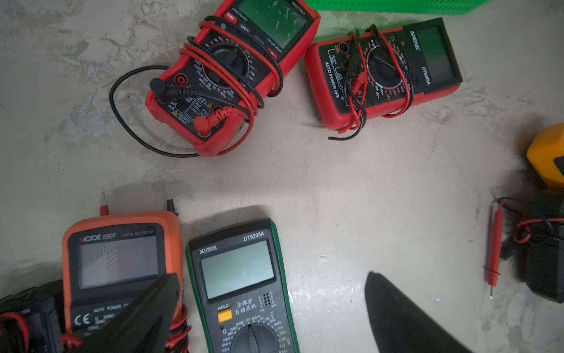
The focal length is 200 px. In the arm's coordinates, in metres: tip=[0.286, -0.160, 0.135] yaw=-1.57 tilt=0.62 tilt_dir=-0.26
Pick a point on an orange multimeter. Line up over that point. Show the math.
Orange multimeter: pixel (120, 250)
Going straight down, the gripper lands at: (255, 242)
Offset right in the picture ≈ -0.106 m
Offset up in the picture ≈ 0.001 m
Picture right, in the arm's axes = (cos(yaw), sin(yaw)) = (cos(-1.57), sin(-1.57)) = (0.001, -1.000)
Picture up, in the arm's axes = (-sin(yaw), cos(yaw)) = (1.000, 0.001)
Move = offset right × picture right + offset up × picture up = -0.106 × (0.001, -1.000) + 0.001 × (1.000, 0.001) = (0.001, 0.106) m
Target = tip + move = (0.286, -0.160) + (0.001, 0.106) = (0.287, -0.054) m
Distance to move = √(0.001² + 0.106²) = 0.106 m
Lined up to begin with (within 0.02 m)? 0.106 ≥ 0.02, so no
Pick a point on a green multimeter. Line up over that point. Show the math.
Green multimeter: pixel (233, 258)
Going straight down, the gripper lands at: (255, 242)
Offset right in the picture ≈ -0.020 m
Offset up in the picture ≈ -0.012 m
Picture right, in the arm's axes = (cos(yaw), sin(yaw)) = (cos(-1.57), sin(-1.57)) = (0.001, -1.000)
Picture up, in the arm's axes = (-sin(yaw), cos(yaw)) = (1.000, 0.001)
Move = offset right × picture right + offset up × picture up = -0.020 × (0.001, -1.000) + (-0.012) × (1.000, 0.001) = (-0.012, 0.020) m
Target = tip + move = (0.286, -0.160) + (-0.012, 0.020) = (0.274, -0.140) m
Distance to move = √((-0.012)² + 0.020²) = 0.023 m
Lined up to begin with (within 0.02 m)? 0.023 ≥ 0.02, so no
